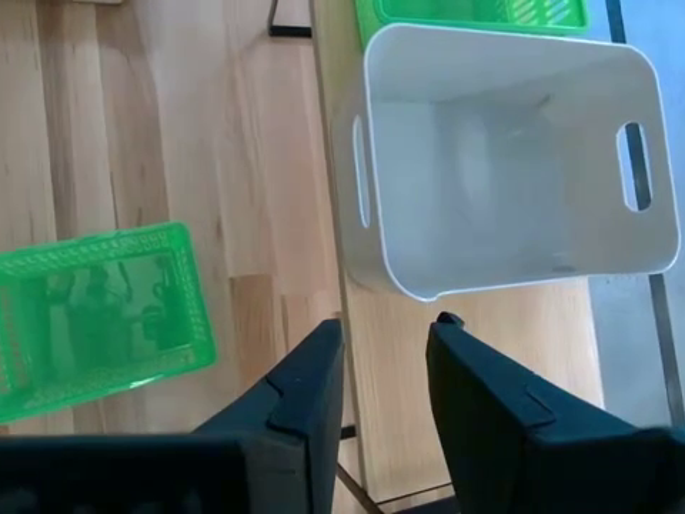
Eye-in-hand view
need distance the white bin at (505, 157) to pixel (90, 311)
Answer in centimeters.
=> 35.0 cm.
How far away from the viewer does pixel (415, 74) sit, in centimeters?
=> 28.2 cm.
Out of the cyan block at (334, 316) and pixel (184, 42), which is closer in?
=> Not in the image.
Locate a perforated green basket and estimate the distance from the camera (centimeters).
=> (79, 336), 37.5 cm
